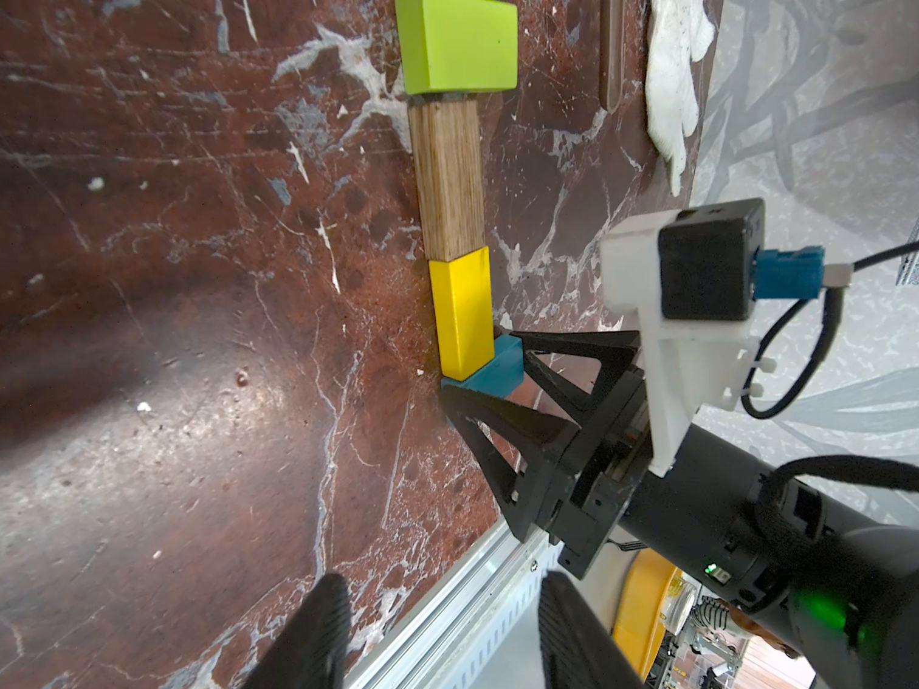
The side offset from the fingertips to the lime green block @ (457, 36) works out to 5 mm to the right.
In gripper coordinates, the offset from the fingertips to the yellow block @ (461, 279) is 8 mm to the right, 33 mm up and 131 mm forward.
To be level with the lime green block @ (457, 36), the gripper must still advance 136 mm.
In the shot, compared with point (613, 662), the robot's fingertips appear higher.
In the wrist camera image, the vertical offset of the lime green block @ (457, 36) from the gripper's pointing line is 123 mm up.
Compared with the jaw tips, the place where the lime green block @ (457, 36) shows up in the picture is higher.
